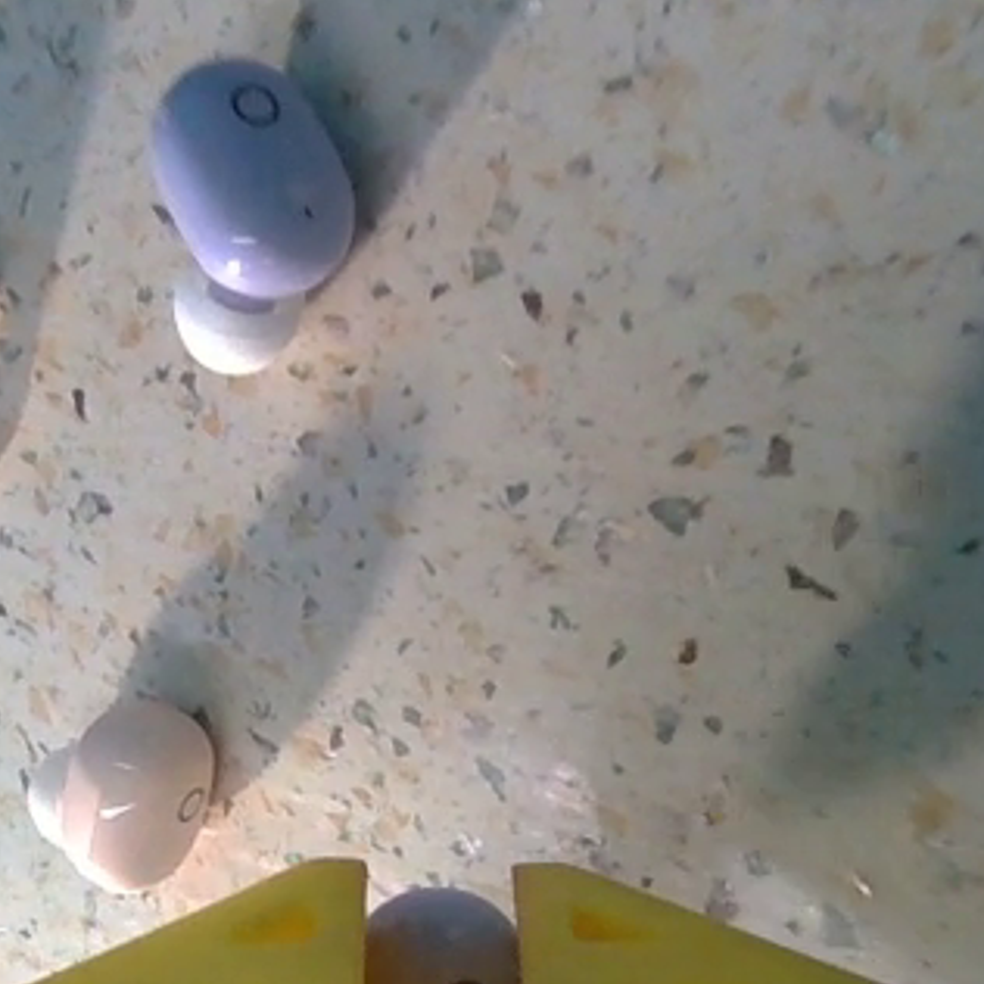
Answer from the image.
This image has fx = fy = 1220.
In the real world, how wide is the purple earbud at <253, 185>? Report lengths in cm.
Approximately 1.5 cm.

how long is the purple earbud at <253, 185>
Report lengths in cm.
Approximately 2.6 cm.

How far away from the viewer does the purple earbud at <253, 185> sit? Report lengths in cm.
Approximately 10.2 cm.

